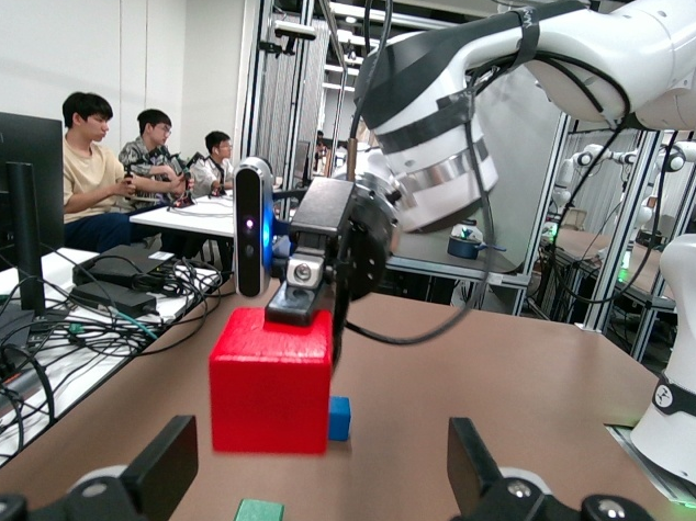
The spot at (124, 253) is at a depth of 125.5 centimeters.
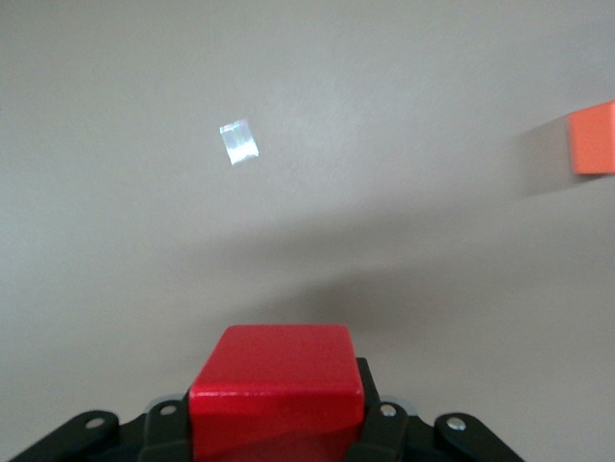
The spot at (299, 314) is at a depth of 32.0 centimeters.
